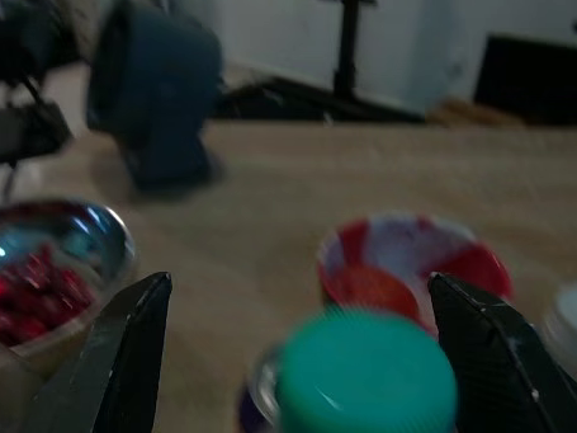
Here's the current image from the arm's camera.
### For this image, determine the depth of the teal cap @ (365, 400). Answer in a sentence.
Looking through the camera, the teal cap @ (365, 400) is about 7.7 cm away.

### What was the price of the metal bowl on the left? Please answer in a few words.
The photo cannot show that.

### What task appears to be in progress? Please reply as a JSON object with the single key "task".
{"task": "The gripper appears to be positioned to grasp an object with a teal-green top on a table."}

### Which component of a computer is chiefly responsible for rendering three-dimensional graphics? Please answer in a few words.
The graphics processing unit (GPU).

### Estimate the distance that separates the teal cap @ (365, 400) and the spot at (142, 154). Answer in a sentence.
As the crow flies, the teal cap @ (365, 400) to the spot at (142, 154) is 47.7 cm.

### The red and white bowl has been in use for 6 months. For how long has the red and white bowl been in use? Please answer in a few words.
6 months.

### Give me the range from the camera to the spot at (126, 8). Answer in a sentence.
Looking through the camera, the spot at (126, 8) is about 48.2 cm away.

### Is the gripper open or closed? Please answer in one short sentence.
The gripper is open.

